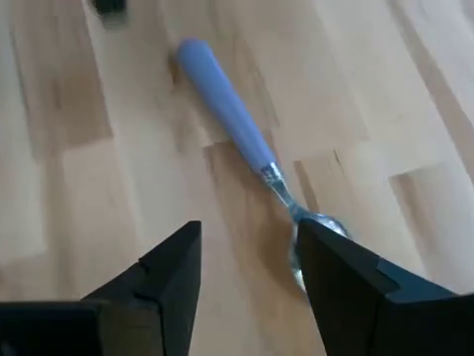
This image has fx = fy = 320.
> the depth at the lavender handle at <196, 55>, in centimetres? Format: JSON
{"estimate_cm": 18.2}
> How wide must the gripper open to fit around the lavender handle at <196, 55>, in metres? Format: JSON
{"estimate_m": 0.017}
